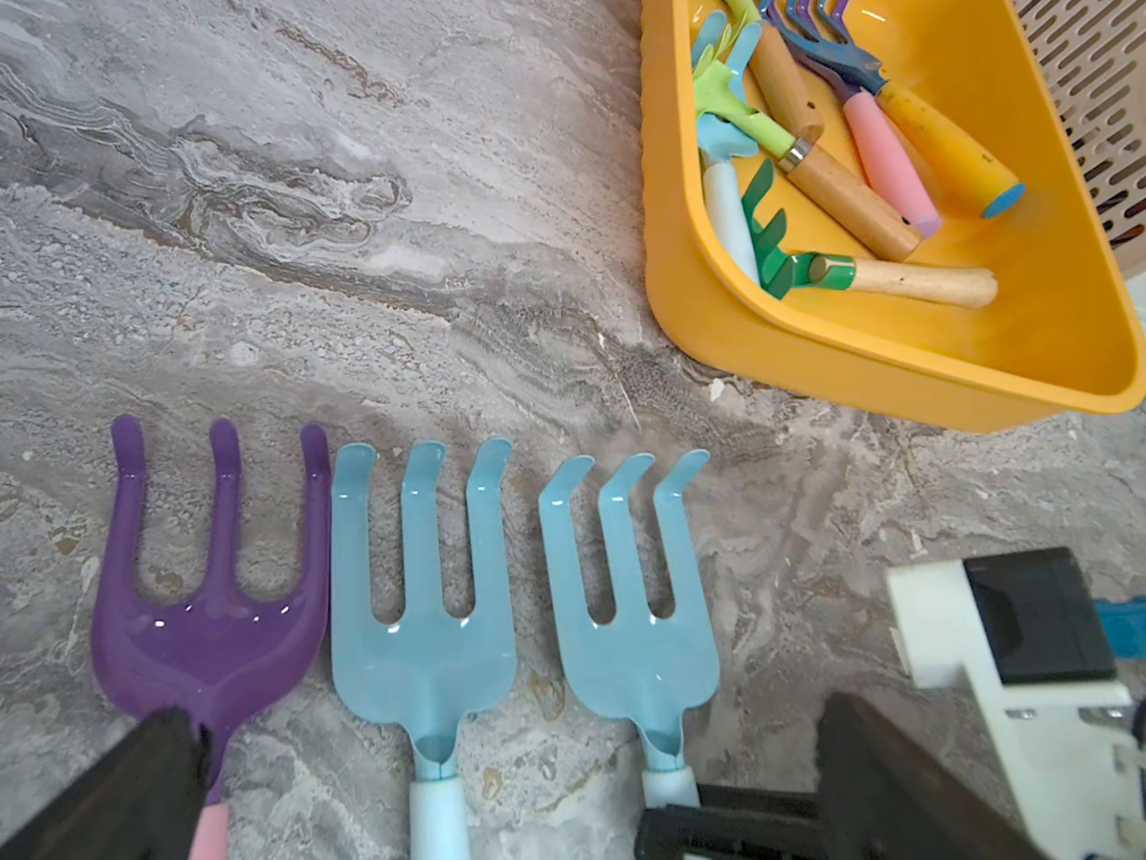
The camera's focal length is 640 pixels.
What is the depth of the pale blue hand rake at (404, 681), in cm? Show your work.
Actual size: about 6.1 cm
Opposite edges: (334, 683), (512, 680)
Size in the image = sqrt((512 - 334)^2 + (683 - 680)^2) = 178 px
Distance from the camera = focal length * actual size / size in the image = 640 * 6.1 / 178 = 21.9 cm
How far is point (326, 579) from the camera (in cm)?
22.4
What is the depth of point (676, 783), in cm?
21.5
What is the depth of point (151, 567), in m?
0.21
